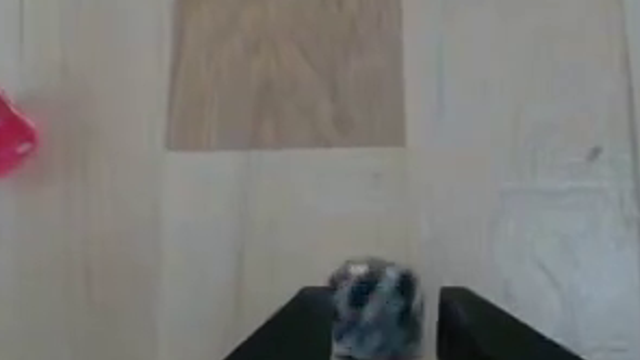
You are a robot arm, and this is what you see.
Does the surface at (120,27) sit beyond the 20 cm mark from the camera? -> no
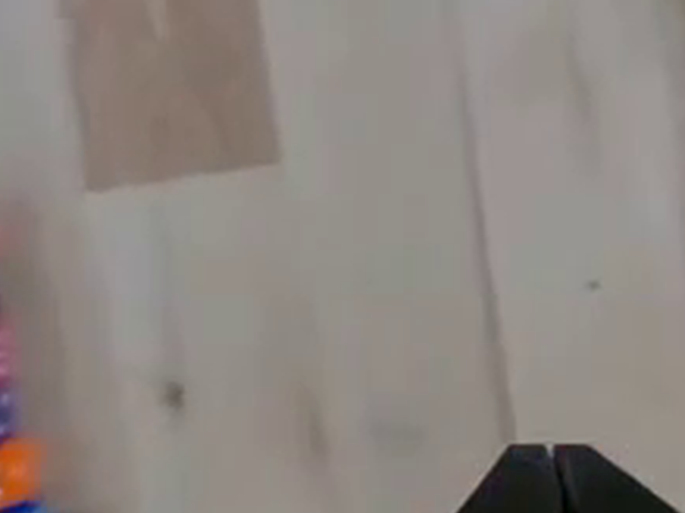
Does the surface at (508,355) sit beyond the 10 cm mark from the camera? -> yes
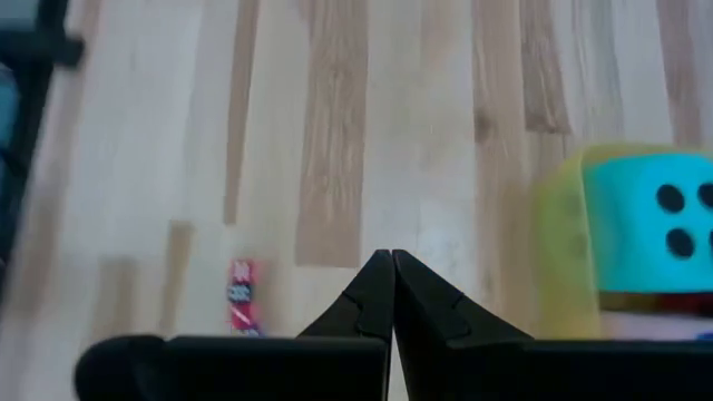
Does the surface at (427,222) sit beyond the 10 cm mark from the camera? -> yes
